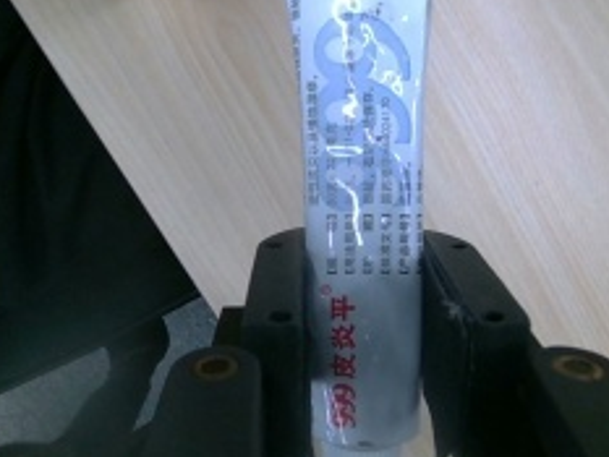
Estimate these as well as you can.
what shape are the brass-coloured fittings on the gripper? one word Round
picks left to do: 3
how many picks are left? 3 picks left
In this photo, does the ointment tube @ (359, 126) lie less than 5.2 cm from the point the shot was taken from? no
So how far away from us is point (95, 168) in this picture (cm)? A rough figure will do. Reply in plain English. Measured from the camera, point (95, 168) is 33 cm away.
What's the z-distance of point (474, 374) from the camera (cm)? A rough figure will do. Reply in plain English. Point (474, 374) has a depth from the camera of 7 cm.
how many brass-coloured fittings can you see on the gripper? There are two brass-coloured fittings in view.
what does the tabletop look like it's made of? It looks like light wood or a wood-grain laminate.
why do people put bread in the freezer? Freezing keeps bread from going mouldy, so it lasts longer.
